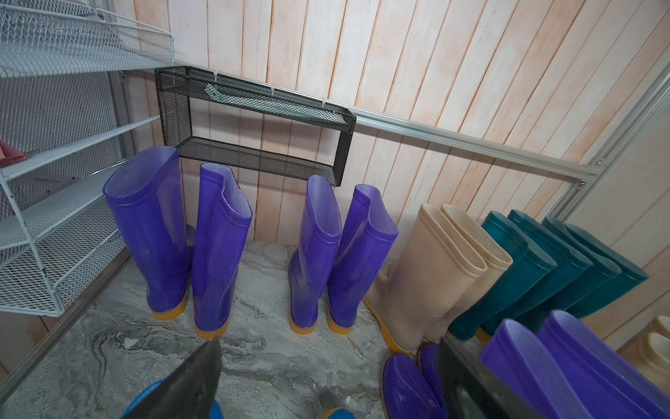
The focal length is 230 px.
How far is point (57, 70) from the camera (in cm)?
23.7
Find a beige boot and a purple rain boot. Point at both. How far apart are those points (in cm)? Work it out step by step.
Beige boot: at (438, 266), depth ~ 37.7 cm
Purple rain boot: at (310, 265), depth ~ 36.8 cm
Offset across the image ~ 20.5 cm
Depth offset = 37.7 - 36.8 = 0.9 cm
Straight-line distance = sqrt(offset across the image**2 + depth offset**2) = sqrt(20.5**2 + 0.9**2) = 20.5 cm
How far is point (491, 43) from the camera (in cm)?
51.1
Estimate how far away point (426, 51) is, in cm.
50.6
